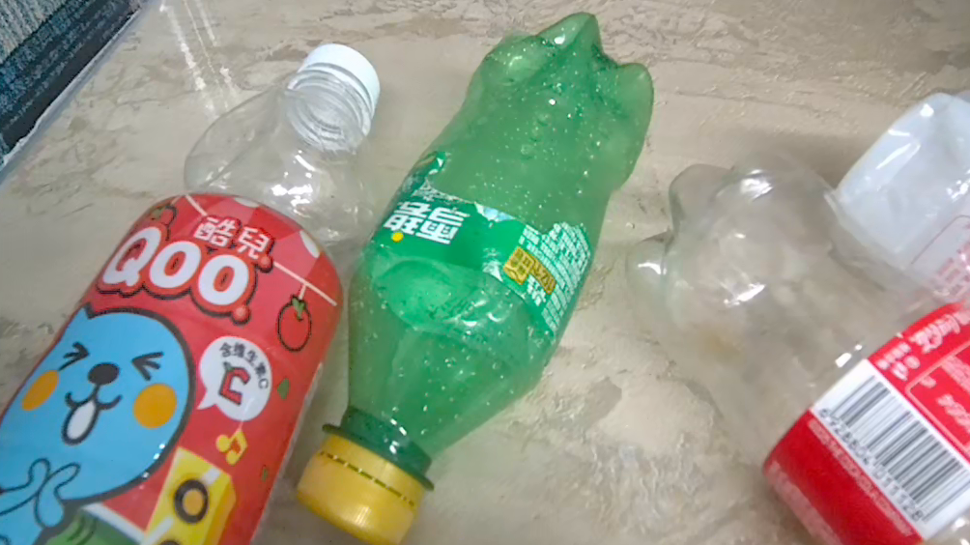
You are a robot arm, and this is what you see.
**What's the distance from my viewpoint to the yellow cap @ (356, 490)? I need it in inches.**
I'd estimate 6.0 in.

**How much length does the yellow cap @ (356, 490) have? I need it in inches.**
Estimated 1.1 in.

